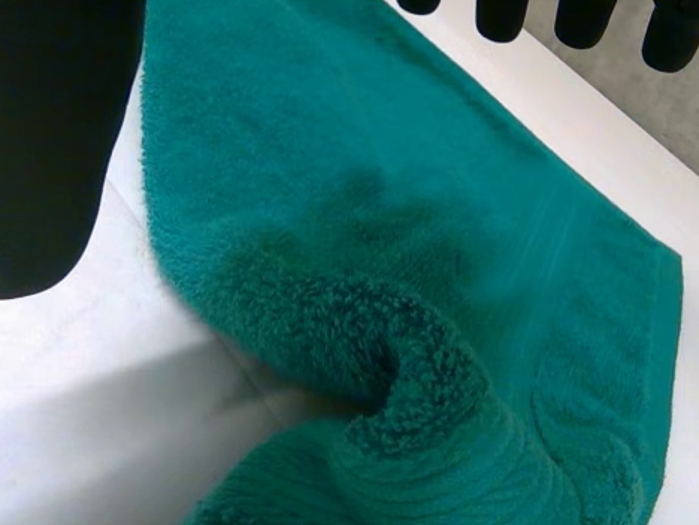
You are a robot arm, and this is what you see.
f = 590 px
If you measured from the camera, would the point at x=586, y=243 or the point at x=200, y=228 be closer?

the point at x=200, y=228

Please report how much more distance separates the camera from the point at x=692, y=418 than from the point at x=162, y=157. I need it in centimetres.

about 5 cm

Guess how far the point at x=478, y=337 is from the lens. I need it in centimetres.

about 23 cm

Tell which is farther away: the point at x=635, y=87 or the point at x=239, y=397.

the point at x=635, y=87

How far apart are the point at x=635, y=87 and the point at x=162, y=157 in real space, point to point? I need it in centimetres.

about 53 cm

